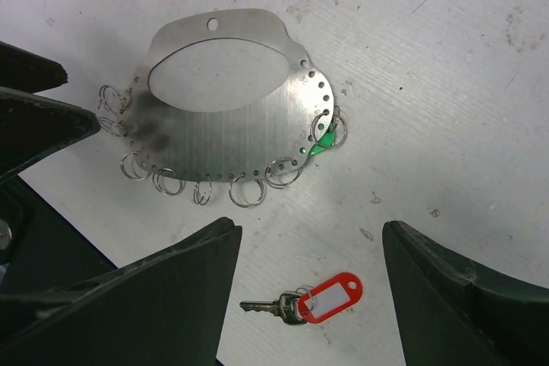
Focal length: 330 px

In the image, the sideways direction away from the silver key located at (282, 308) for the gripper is right.
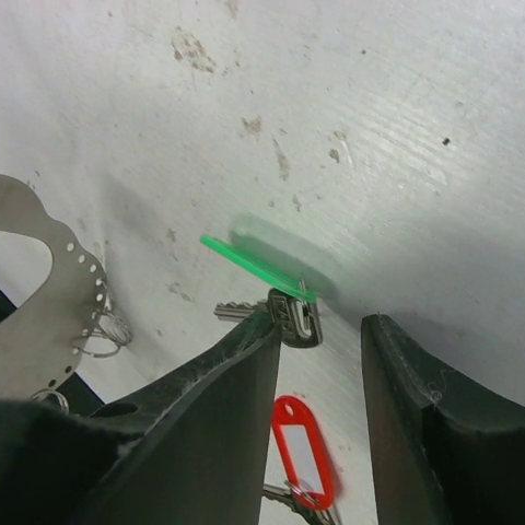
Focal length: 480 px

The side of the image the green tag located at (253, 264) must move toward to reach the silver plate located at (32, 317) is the left.
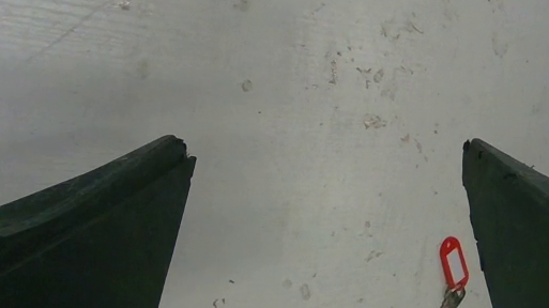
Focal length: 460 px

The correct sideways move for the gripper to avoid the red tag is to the left.
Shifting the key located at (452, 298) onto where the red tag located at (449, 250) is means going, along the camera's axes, 0.5 centimetres to the left, 4.5 centimetres up and 0.8 centimetres back.
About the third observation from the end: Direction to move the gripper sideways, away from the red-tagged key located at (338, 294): left.
